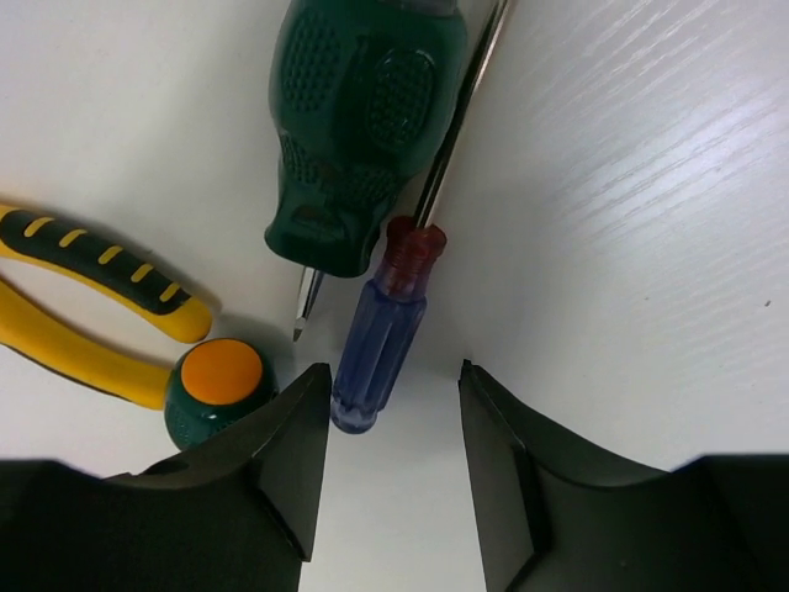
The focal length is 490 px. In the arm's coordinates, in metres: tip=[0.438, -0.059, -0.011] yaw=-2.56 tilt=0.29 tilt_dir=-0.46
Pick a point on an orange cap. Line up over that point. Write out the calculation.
Orange cap: at (220, 378)
Going straight down, the gripper lands at: (394, 372)
Offset right in the picture ~ -0.046 m
Offset up in the picture ~ 0.008 m
Picture right, in the arm's axes = (cos(yaw), sin(yaw)) = (cos(-2.56), sin(-2.56)) = (-0.836, -0.549)
Picture up, in the arm's axes = (-sin(yaw), cos(yaw)) = (0.549, -0.836)
Move = offset right * picture right + offset up * picture up = -0.046 * (-0.836, -0.549) + 0.008 * (0.549, -0.836) = (0.043, 0.019) m
Target = tip + move = (0.438, -0.059) + (0.043, 0.019) = (0.481, -0.040) m
Length of the move = sqrt(0.043**2 + 0.019**2) = 0.047 m
Lined up already (within 0.02 m)? 0.047 >= 0.02, so no
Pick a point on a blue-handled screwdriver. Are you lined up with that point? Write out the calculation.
Blue-handled screwdriver: at (376, 344)
Going straight down, the gripper lands at: (394, 372)
Offset right in the picture ~ -0.002 m
Offset up in the picture ~ 0.018 m
Picture right, in the arm's axes = (cos(yaw), sin(yaw)) = (cos(-2.56), sin(-2.56)) = (-0.836, -0.549)
Picture up, in the arm's axes = (-sin(yaw), cos(yaw)) = (0.549, -0.836)
Move = offset right * picture right + offset up * picture up = -0.002 * (-0.836, -0.549) + 0.018 * (0.549, -0.836) = (0.012, -0.014) m
Target = tip + move = (0.438, -0.059) + (0.012, -0.014) = (0.450, -0.073) m
Length of the move = sqrt(0.012**2 + (-0.014)**2) = 0.018 m
Lined up (within 0.02 m)? 0.018 < 0.02, so yes
